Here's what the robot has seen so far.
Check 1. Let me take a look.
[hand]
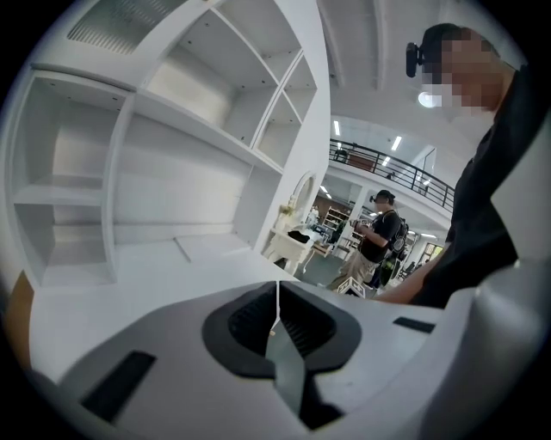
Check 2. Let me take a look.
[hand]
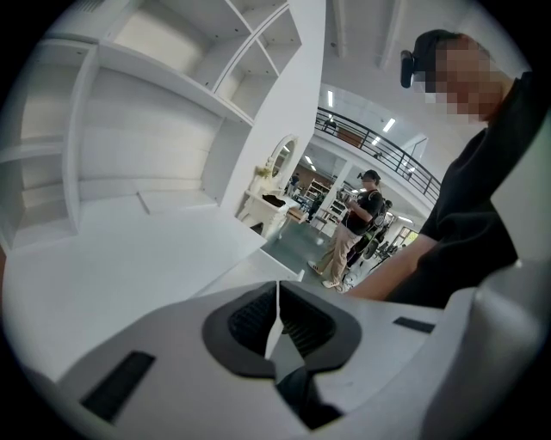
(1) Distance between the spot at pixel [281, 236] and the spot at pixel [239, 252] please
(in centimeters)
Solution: 190.5
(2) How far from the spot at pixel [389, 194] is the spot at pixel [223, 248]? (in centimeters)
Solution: 564.1
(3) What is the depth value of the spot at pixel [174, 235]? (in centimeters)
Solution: 41.1
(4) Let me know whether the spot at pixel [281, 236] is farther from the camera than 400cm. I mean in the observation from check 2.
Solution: no
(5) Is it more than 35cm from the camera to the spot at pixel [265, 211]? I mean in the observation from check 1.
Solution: yes
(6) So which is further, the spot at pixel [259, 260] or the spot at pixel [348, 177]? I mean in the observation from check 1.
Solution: spot at pixel [348, 177]
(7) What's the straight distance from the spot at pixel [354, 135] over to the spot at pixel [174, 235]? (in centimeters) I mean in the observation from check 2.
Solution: 478.7
